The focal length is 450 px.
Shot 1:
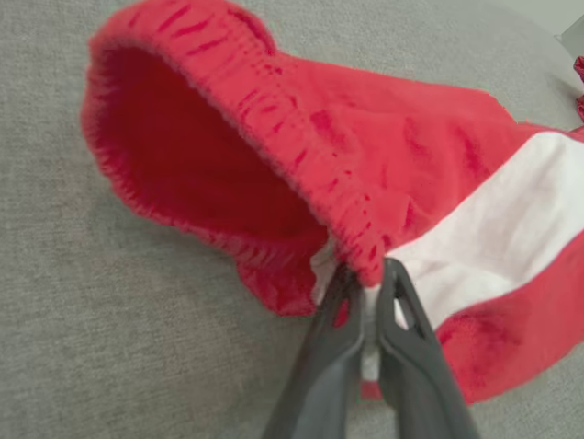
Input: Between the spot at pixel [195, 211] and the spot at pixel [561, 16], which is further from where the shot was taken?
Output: The spot at pixel [561, 16].
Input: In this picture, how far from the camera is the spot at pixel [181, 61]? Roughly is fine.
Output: 8 cm.
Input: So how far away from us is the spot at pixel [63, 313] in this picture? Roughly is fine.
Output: 13 cm.
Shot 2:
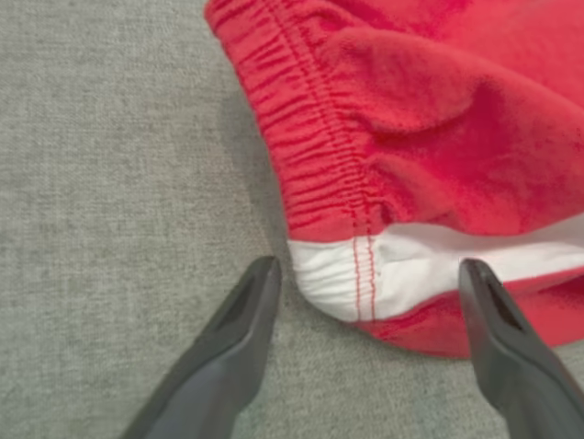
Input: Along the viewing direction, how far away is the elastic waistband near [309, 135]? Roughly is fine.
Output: 10 cm.
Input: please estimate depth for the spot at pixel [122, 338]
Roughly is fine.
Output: 11 cm.
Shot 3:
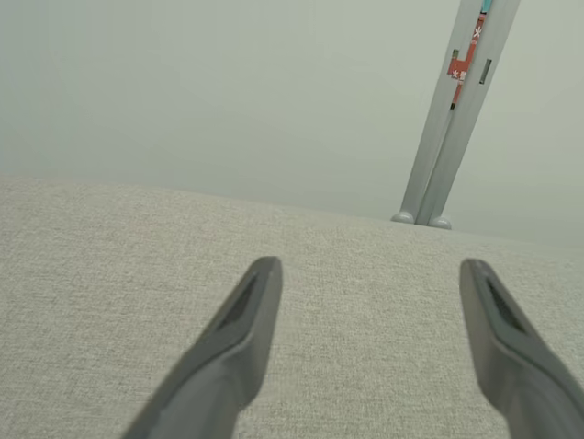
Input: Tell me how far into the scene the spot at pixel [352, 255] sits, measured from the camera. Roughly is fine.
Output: 35 cm.
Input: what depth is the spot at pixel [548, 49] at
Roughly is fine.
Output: 61 cm.
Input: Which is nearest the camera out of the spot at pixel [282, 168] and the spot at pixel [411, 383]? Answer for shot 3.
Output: The spot at pixel [411, 383].
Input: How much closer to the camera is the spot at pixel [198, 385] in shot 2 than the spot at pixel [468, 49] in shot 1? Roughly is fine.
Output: 28 cm.
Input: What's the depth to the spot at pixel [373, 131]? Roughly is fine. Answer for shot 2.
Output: 10 cm.
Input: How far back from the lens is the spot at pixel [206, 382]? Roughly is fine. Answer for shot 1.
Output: 14 cm.
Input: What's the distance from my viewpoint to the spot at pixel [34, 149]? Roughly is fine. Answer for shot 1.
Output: 15 cm.
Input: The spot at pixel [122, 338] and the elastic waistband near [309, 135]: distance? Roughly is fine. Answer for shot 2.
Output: 6 cm.
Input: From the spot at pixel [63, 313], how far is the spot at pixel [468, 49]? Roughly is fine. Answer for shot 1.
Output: 34 cm.
